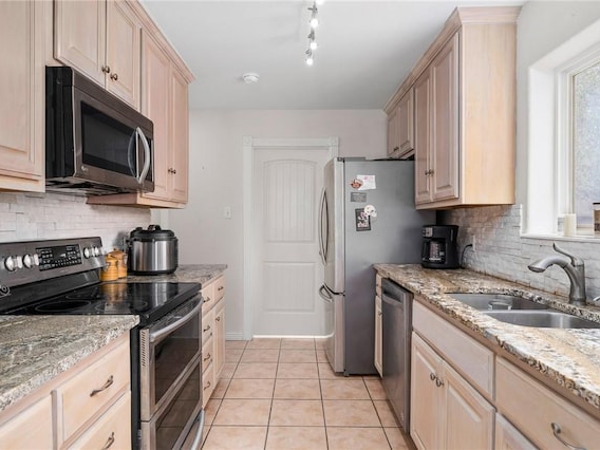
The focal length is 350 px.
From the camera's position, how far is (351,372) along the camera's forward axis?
2687mm

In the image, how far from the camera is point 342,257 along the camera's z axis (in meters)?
2.64

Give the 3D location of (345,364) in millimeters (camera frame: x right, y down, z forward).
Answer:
(354, 1076, 2691)

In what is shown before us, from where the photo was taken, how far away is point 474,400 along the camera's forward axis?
1.16 m

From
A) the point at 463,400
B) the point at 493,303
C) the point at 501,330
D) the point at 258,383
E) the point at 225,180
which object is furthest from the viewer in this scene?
the point at 225,180

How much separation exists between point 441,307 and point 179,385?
1189mm

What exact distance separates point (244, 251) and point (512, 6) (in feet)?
9.08

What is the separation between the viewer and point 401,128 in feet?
9.69

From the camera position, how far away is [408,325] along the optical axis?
6.21 feet

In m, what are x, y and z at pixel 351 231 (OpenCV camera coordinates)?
(0.39, 0.05, 2.64)

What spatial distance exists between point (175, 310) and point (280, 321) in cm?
219

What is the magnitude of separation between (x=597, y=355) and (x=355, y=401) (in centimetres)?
173

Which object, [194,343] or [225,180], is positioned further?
[225,180]

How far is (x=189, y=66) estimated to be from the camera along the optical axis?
100 inches

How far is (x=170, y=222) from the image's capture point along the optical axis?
3571 mm

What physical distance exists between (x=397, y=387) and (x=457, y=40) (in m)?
1.98

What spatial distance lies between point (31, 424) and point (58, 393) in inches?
3.5

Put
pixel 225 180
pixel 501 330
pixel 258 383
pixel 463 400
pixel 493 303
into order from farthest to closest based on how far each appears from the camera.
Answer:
pixel 225 180 > pixel 258 383 > pixel 493 303 > pixel 463 400 > pixel 501 330

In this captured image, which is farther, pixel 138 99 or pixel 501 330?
pixel 138 99

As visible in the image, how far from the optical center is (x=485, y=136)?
6.26 ft

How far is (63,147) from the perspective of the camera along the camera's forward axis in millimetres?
1244

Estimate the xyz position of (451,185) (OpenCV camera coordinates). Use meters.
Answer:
(0.87, -0.23, 2.00)
